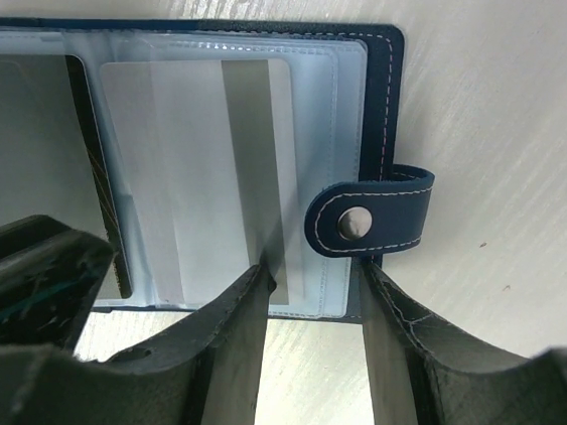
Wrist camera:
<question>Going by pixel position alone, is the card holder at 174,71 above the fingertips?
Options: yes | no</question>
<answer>yes</answer>
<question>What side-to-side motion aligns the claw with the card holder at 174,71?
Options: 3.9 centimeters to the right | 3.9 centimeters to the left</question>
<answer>3.9 centimeters to the left</answer>
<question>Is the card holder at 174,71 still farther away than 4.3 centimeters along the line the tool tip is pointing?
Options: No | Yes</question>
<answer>No</answer>
